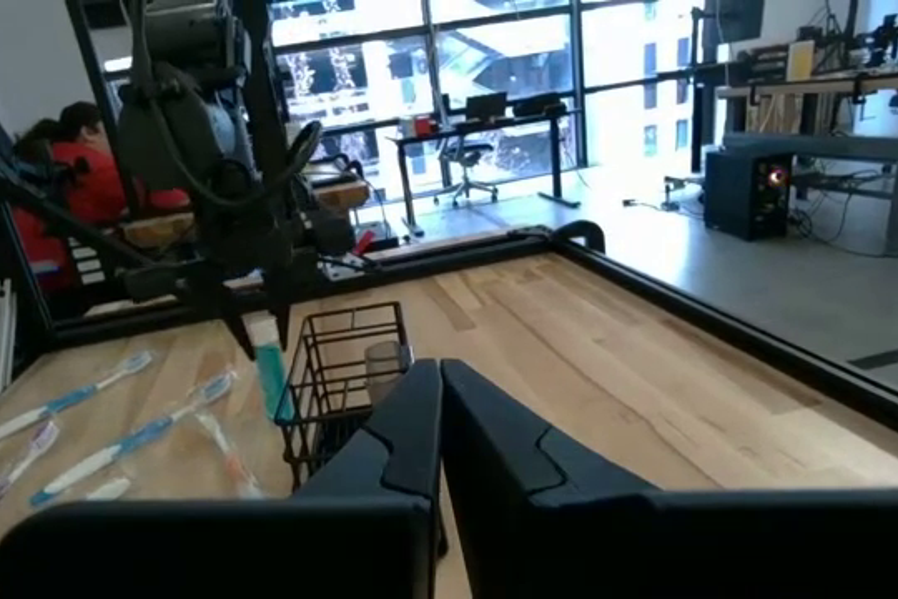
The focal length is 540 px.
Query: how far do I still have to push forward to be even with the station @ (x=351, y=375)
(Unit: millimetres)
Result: 363 millimetres
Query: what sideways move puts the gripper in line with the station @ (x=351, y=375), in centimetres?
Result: left by 5.4 centimetres
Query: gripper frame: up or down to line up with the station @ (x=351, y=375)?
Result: down
